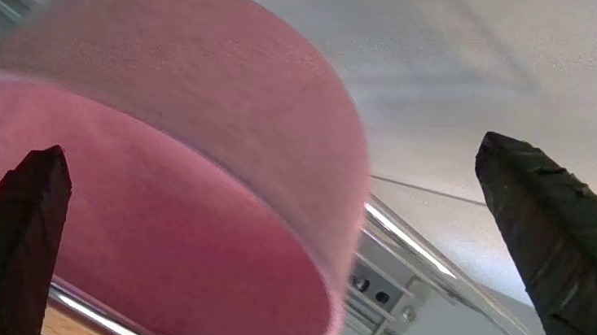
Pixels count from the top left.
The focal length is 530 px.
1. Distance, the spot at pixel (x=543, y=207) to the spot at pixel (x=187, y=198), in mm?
about 125 mm
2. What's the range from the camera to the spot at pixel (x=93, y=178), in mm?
about 183 mm
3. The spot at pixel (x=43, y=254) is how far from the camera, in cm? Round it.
about 10 cm
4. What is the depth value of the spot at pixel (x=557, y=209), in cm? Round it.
about 10 cm
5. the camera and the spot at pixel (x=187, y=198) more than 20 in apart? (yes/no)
no
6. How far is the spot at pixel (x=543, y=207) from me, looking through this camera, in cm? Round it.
about 10 cm
